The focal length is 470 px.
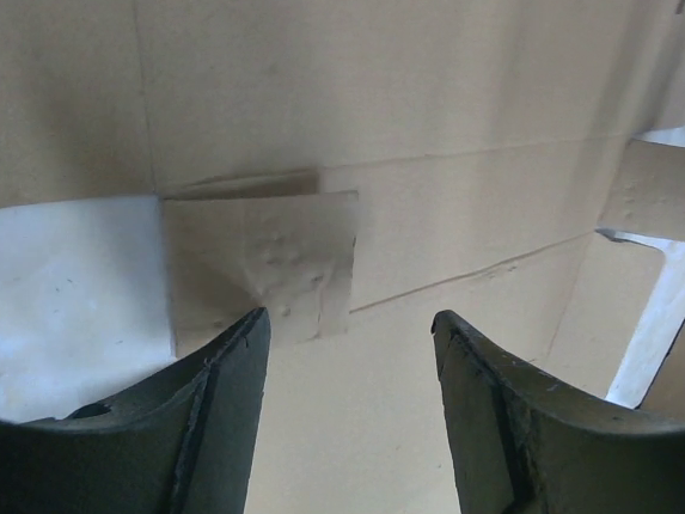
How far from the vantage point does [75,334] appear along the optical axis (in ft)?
0.426

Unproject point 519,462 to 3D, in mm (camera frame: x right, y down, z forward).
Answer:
(29, 33, 74)

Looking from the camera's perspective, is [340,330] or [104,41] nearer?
[104,41]

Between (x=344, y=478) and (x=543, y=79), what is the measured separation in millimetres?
217

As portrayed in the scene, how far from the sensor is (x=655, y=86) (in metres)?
0.255

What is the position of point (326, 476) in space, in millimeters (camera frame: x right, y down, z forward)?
(-8, 112, 235)

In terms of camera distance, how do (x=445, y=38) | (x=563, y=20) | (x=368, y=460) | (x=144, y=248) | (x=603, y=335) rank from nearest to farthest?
(x=144, y=248)
(x=445, y=38)
(x=563, y=20)
(x=368, y=460)
(x=603, y=335)

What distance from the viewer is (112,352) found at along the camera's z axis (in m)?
0.139

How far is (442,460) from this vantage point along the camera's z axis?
1.016 feet

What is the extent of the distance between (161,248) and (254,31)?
0.064 meters

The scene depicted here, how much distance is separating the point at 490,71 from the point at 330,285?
10.2cm

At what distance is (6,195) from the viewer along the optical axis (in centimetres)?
10.7

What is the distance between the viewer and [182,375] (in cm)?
9.3

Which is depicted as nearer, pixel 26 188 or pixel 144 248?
pixel 26 188

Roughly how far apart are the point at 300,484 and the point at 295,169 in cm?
15.9

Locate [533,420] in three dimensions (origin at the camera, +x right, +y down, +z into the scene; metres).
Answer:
(0.029, 0.024, 0.068)

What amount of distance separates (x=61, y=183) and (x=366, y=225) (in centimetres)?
9.8

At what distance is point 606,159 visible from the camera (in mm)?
258

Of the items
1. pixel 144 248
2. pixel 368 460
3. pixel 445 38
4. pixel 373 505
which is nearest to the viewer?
pixel 144 248

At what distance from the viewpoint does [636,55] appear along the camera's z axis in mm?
229

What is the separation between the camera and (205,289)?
14.7 centimetres

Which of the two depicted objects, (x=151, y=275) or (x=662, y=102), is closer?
(x=151, y=275)

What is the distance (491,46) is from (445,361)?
0.118 m
